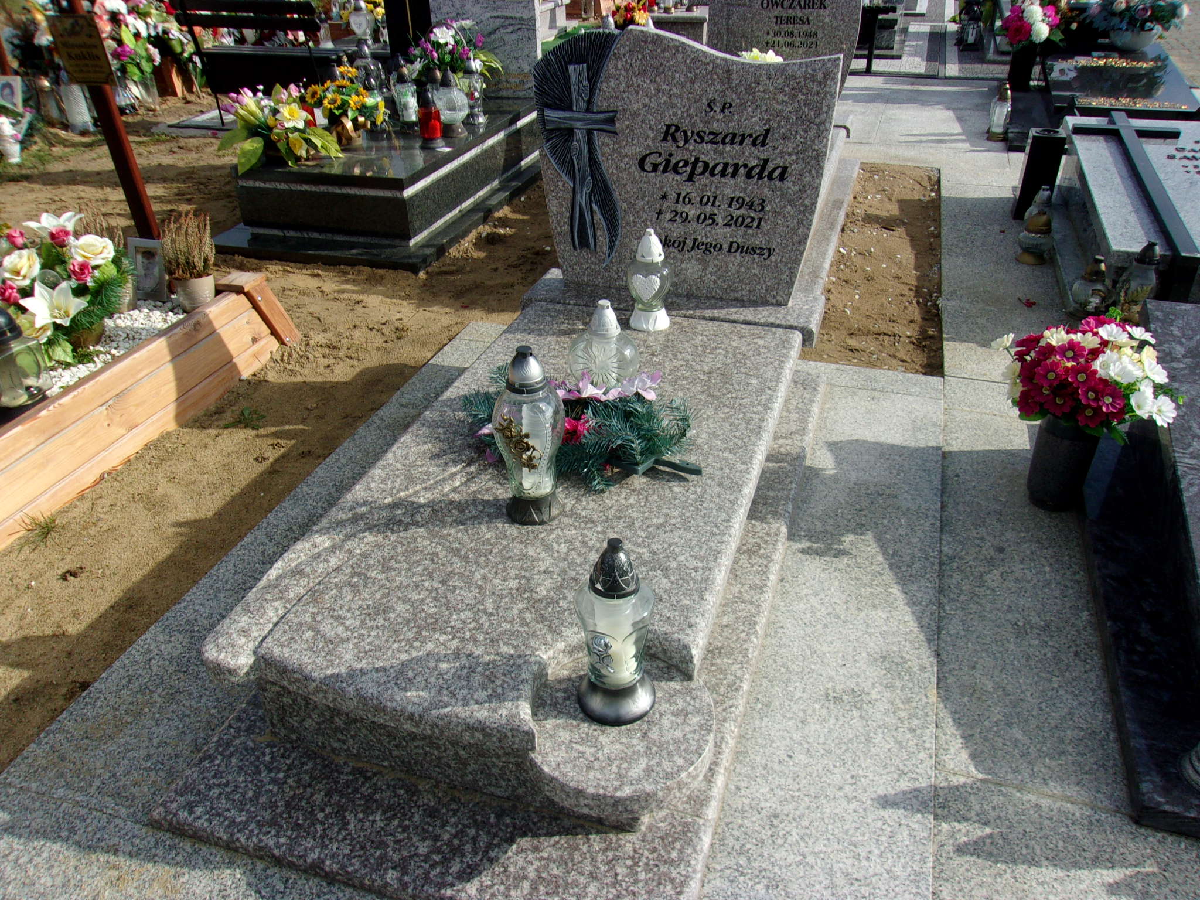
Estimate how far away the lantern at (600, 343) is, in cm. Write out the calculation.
Edge pixels: (600, 299), (600, 386)
Real span ≈ 20.7 cm
Apparent span = 386 - 299 = 87 px
Focal length ≈ 940 px
Distance from the camera = focal length × real span / apparent span = 940 × 20.7 / 87 = 223.7 cm
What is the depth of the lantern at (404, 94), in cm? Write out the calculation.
Edge pixels: (400, 64), (410, 132)
Real span ≈ 31.6 cm
Apparent span = √((410 - 400)² + (132 - 64)²) = 69 px
Distance from the camera = focal length × real span / apparent span = 940 × 31.6 / 69 = 430.5 cm
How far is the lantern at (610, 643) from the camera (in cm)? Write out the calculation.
Edge pixels: (614, 537), (614, 726)
Real span ≈ 30.0 cm
Apparent span = 726 - 537 = 189 px
Distance from the camera = focal length × real span / apparent span = 940 × 30.0 / 189 = 149.2 cm
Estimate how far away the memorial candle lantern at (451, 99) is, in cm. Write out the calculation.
Edge pixels: (445, 70), (461, 136)
Real span ≈ 30.6 cm
Apparent span = √((461 - 445)² + (136 - 70)²) = 68 px
Distance from the camera = focal length × real span / apparent span = 940 × 30.6 / 68 = 423.0 cm
